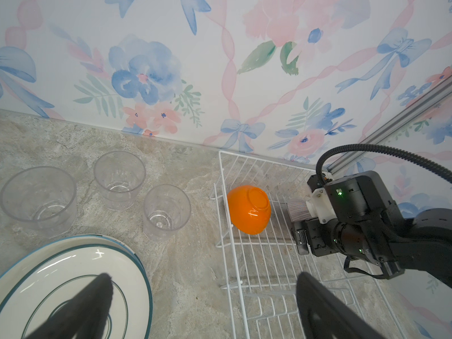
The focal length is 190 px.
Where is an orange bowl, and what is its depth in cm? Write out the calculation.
Location: (249, 204)
Opposite edges: (229, 213), (270, 206)
Apparent size = √((270 − 229)² + (213 − 206)²) = 42 px
Actual size ≈ 9.4 cm
Depth = focal length × actual size / apparent size = 190 × 9.4 / 42 = 42.5 cm
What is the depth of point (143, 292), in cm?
28.9
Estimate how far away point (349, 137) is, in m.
0.699
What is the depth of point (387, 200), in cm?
27.3
